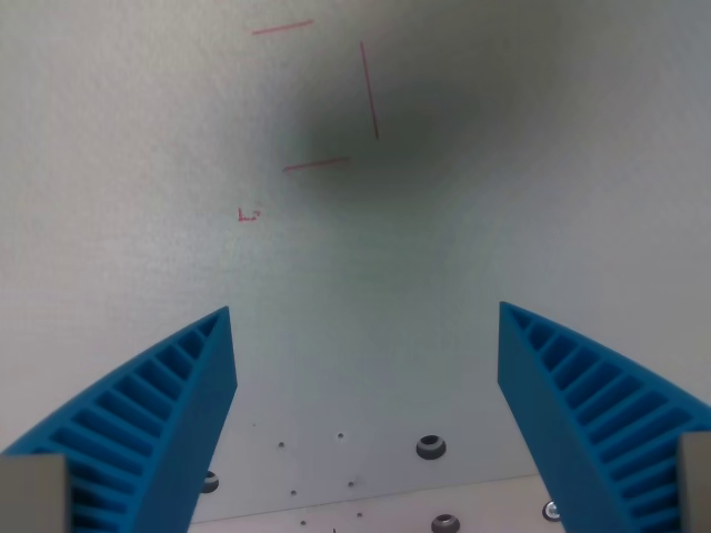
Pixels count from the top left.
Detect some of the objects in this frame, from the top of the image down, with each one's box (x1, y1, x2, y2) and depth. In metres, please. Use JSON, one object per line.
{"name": "black rubber ring", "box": [415, 435, 447, 460], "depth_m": 0.420}
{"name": "black rubber ring", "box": [201, 471, 219, 494], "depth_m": 0.430}
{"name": "silver metal ring", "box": [542, 501, 561, 522], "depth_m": 0.435}

